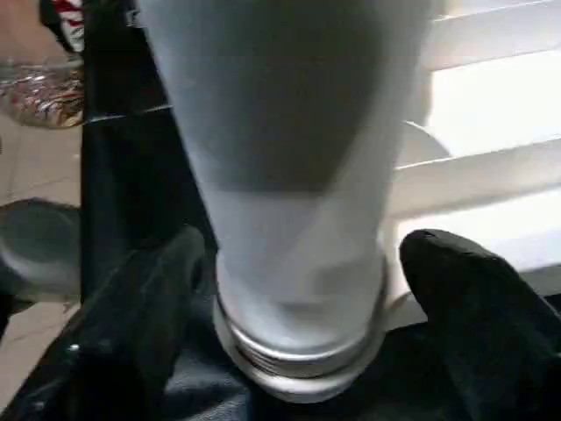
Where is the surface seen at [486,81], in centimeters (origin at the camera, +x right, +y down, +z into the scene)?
(14.3, -9.2, 23.7)

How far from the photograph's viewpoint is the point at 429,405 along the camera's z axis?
131 millimetres

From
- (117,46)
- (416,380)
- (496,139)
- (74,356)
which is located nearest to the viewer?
(74,356)

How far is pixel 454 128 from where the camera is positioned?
8.52 inches

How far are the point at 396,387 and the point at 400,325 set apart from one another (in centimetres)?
2.4

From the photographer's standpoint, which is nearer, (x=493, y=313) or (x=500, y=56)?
(x=493, y=313)

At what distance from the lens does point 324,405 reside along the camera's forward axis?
13.4 cm

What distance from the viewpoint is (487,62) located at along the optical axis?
24.7 centimetres

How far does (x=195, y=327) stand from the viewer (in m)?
0.156

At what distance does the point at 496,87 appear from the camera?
0.232 metres

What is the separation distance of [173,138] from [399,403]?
7.77 inches

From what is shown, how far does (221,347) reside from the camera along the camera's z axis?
150 mm

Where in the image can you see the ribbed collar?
(298,352)

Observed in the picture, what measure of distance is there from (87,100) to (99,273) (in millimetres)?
160

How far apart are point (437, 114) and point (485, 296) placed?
0.186 m

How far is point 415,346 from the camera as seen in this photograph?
144mm

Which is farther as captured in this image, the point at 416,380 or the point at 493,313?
the point at 416,380

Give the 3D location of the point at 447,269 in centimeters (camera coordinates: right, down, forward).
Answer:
(4.0, 1.3, 8.2)
